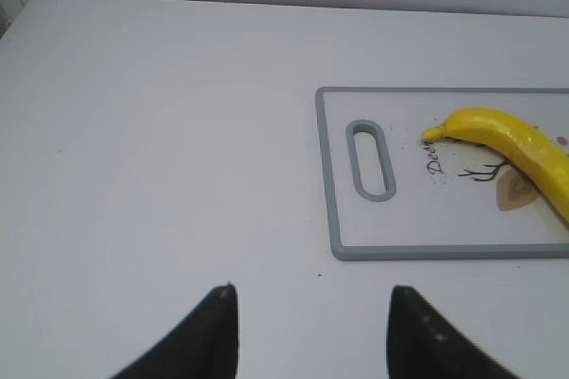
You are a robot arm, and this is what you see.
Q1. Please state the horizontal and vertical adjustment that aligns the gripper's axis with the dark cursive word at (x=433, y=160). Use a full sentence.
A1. The gripper should go 4.9 inches to the right and 2.1 inches down.

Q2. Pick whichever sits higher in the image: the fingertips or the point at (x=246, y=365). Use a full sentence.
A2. In the image, the fingertips appear higher than the point at (x=246, y=365).

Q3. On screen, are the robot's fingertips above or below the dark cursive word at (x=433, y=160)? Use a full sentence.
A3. In the camera image, the robot's fingertips are below the dark cursive word at (x=433, y=160).

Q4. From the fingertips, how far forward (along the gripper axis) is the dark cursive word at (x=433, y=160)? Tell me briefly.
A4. Approx. 13.8 inches.

